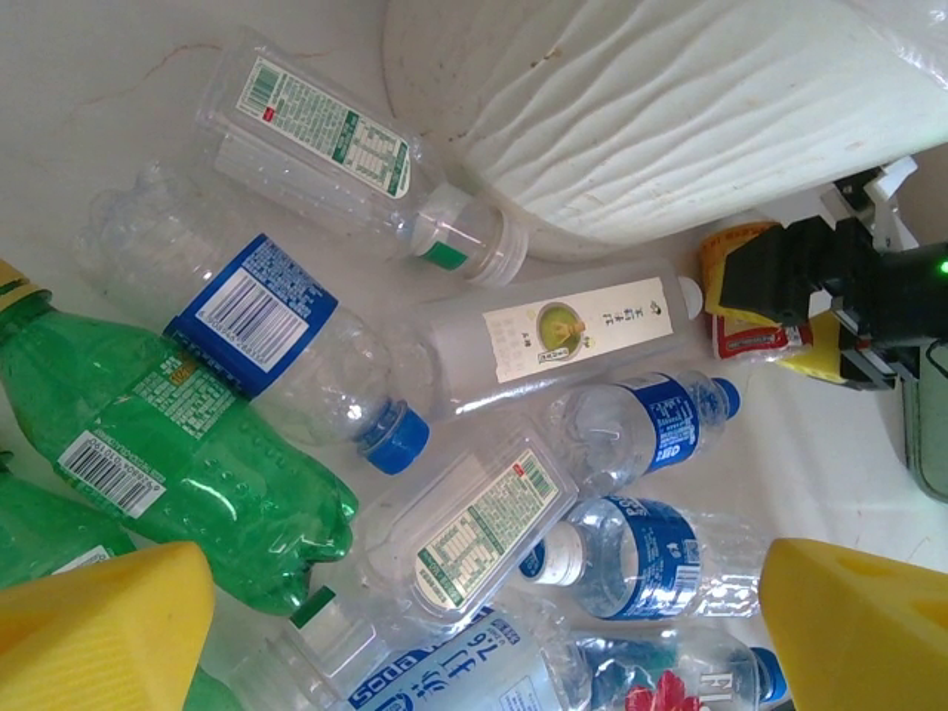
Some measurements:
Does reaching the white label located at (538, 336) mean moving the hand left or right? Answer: Looks like right.
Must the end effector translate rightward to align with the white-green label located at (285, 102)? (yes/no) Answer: no
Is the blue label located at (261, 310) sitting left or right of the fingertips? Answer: From what I can see, left.
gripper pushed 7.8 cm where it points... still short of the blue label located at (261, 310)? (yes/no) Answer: yes
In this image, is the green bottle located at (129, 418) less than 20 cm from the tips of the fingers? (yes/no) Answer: yes
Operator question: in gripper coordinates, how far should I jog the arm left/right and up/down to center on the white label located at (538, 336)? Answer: The in-plane displacement from the gripper axis to the white label located at (538, 336) amounts to 1.1 in to the right and 1.6 in down.
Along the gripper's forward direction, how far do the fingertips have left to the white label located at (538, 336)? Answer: That'd be 7.3 in.
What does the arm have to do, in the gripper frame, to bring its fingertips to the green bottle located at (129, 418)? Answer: The hand-frame displacement from the fingertips to the green bottle located at (129, 418) is 4.5 in to the left, 1.1 in down and 3.5 in forward.
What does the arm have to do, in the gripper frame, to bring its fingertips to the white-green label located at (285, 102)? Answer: It's 3.1 in to the left, 2.5 in up and 7.1 in forward in the gripper's frame.
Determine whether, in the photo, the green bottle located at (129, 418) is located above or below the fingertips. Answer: The green bottle located at (129, 418) appears above the fingertips in the photo.
